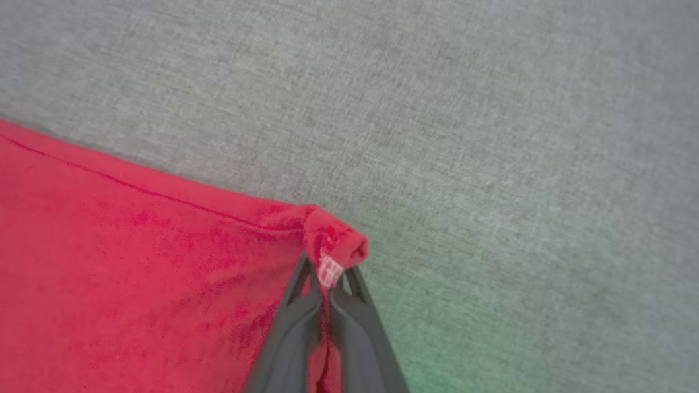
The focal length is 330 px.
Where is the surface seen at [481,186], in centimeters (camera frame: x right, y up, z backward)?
(4.7, 0.4, -12.3)

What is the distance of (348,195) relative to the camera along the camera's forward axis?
0.117m

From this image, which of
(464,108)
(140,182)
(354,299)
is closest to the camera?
(354,299)

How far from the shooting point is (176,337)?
96 mm

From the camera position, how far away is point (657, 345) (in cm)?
12.2

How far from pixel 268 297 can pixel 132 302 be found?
4.3cm

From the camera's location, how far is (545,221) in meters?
0.124

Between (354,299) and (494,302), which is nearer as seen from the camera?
(354,299)

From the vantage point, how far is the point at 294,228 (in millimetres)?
104

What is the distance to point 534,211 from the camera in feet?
0.406

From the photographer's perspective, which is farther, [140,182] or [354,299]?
[140,182]

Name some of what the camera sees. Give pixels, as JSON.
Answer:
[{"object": "rolled red hem", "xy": [336, 242]}]

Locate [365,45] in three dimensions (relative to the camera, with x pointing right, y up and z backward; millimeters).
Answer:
(6, 59, -128)

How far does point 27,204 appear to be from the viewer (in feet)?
0.319

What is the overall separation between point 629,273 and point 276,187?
131 mm

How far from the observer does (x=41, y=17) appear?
11.7 cm

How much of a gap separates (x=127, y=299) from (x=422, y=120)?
11.8 cm

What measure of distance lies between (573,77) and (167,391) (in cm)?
18.5
